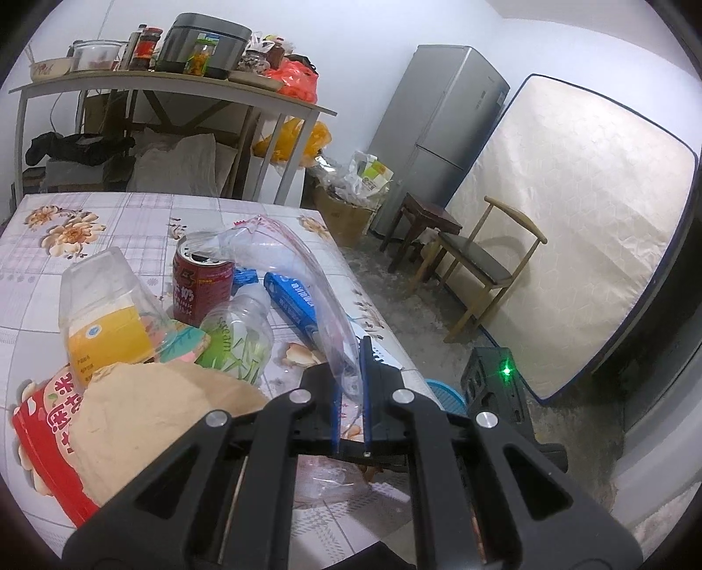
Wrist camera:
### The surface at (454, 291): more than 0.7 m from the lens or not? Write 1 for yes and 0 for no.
1

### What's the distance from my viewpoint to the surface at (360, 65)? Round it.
It's roughly 165 cm from the lens.

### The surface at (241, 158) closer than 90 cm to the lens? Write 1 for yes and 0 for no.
0

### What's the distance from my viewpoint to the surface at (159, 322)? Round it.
Somewhere near 17 cm.

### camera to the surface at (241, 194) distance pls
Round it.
It's roughly 148 cm from the lens.

